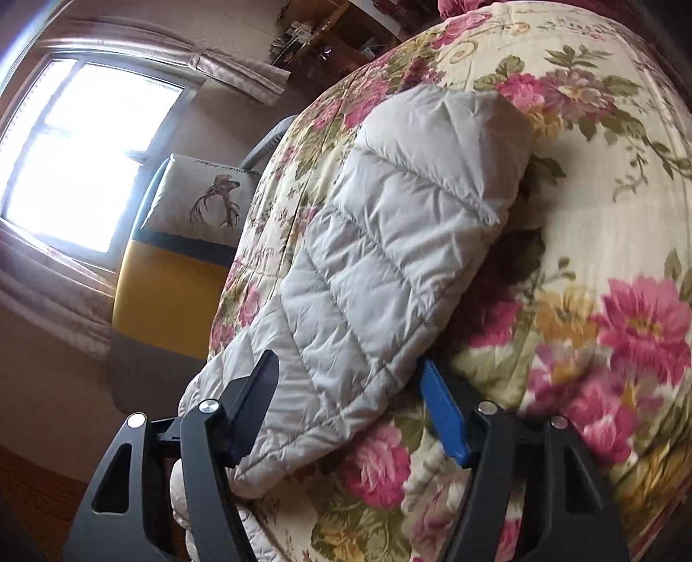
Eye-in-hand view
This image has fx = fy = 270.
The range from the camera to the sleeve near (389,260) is 11.5 centimetres.
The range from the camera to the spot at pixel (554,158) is 8.7 centimetres.
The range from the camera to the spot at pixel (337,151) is 24.6 centimetres.
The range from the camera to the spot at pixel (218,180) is 81.5 centimetres.
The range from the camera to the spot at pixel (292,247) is 27.4 centimetres.
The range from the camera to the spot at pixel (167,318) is 85.9 centimetres.
